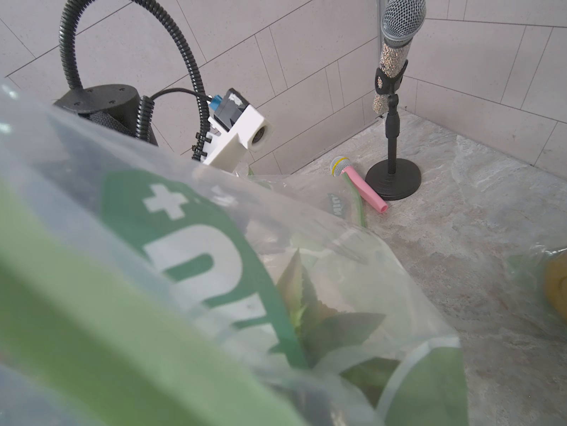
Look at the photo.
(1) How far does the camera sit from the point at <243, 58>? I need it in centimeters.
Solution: 57.6
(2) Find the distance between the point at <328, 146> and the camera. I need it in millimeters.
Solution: 791
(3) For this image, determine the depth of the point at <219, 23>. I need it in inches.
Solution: 20.7
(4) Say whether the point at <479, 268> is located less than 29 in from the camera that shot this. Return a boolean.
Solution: true
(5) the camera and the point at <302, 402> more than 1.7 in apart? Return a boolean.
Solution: true
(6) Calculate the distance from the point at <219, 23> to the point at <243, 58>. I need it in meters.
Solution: 0.074
